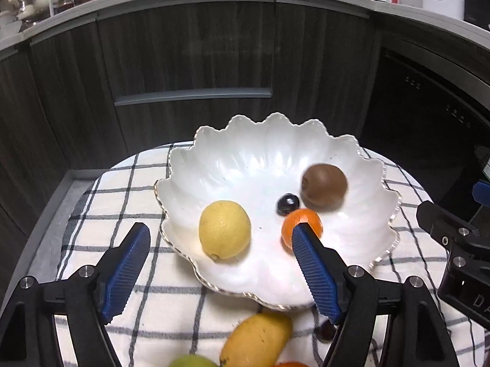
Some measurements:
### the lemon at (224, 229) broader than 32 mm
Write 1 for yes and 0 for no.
1

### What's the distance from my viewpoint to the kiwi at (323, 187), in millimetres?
Approx. 258 mm.

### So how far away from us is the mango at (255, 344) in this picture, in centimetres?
Approx. 14.3 cm.

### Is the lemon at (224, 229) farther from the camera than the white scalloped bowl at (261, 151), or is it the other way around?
The white scalloped bowl.

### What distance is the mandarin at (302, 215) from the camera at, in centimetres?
Approx. 23.3 cm.

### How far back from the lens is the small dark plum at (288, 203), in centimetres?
Approx. 27.2 cm.

